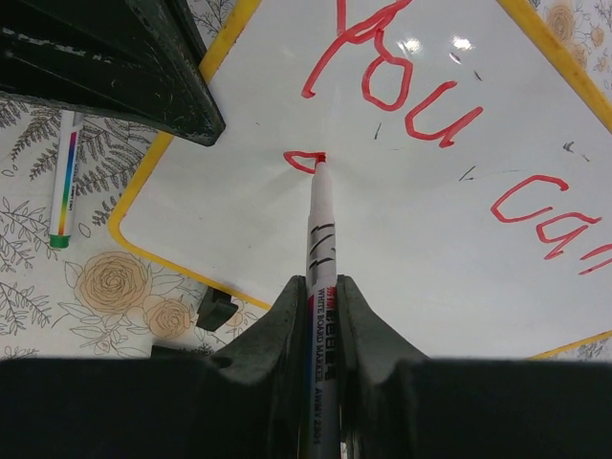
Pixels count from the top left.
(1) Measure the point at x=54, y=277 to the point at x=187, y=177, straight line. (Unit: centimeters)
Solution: ~11.4 cm
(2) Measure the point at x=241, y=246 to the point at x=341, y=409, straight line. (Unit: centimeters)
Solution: ~14.2 cm
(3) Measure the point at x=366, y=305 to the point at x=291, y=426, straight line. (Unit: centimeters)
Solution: ~4.1 cm
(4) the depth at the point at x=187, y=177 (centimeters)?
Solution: ~19.1 cm
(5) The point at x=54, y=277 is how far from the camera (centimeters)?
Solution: ~24.0 cm
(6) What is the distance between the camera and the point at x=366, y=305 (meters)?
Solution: ~0.111 m
